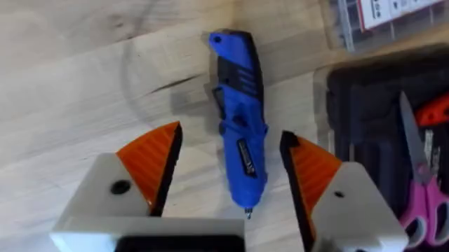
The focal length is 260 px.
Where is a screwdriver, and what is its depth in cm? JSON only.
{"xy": [238, 126], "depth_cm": 27.2}
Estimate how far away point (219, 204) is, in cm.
34.7
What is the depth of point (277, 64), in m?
0.30
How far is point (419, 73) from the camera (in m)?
0.26
